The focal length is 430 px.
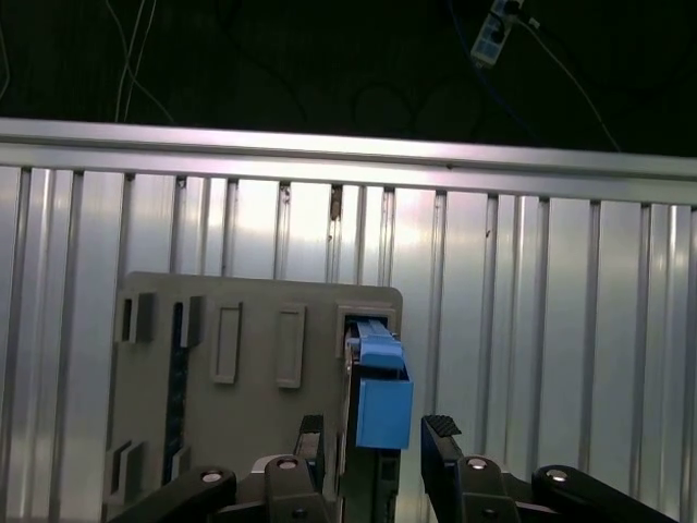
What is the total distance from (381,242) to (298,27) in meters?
1.06

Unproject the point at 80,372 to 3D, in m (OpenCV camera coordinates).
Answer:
(-0.202, 0.080, 0.326)

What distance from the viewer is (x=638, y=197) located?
331 millimetres

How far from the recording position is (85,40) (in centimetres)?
118.7

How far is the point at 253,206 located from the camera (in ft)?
1.08

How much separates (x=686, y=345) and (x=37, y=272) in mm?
502

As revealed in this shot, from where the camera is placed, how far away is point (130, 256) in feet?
1.08

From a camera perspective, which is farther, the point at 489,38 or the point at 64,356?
the point at 489,38

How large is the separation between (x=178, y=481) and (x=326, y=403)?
0.718 feet

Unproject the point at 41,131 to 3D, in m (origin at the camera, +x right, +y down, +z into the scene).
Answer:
(-0.234, -0.104, 0.329)

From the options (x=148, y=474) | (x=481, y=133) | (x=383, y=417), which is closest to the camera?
(x=383, y=417)

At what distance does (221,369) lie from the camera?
12.20 inches

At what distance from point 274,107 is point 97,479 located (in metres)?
1.03

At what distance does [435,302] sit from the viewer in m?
0.33

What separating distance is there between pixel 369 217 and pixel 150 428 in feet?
0.74

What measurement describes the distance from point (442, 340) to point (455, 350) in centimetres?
1.3

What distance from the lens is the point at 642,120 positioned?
116.7cm

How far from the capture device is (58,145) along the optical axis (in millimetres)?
330

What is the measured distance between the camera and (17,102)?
46.57 inches

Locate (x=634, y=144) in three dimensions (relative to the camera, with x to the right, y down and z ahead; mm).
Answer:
(786, -333, 1165)

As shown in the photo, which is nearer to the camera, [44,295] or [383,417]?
[383,417]

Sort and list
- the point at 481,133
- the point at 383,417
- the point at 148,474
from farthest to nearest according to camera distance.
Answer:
the point at 481,133 > the point at 148,474 > the point at 383,417

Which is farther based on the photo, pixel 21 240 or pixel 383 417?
pixel 21 240
